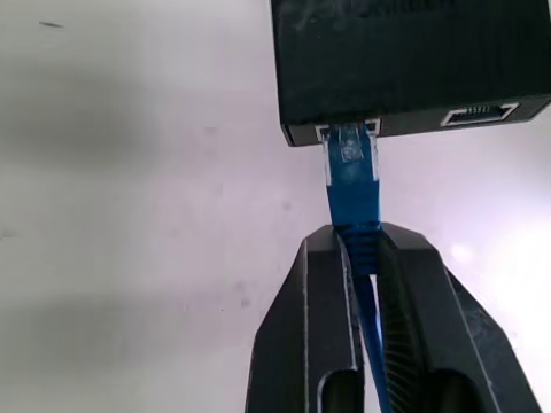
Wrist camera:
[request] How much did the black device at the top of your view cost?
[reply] I can't tell its price from the photo.
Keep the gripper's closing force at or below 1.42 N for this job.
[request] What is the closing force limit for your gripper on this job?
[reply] 1.42 N
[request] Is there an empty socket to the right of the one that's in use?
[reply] Yes, there is.
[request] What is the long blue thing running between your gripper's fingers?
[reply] It's a network cable with a clear plastic plug on its end.
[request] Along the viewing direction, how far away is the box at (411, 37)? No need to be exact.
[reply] 3 in
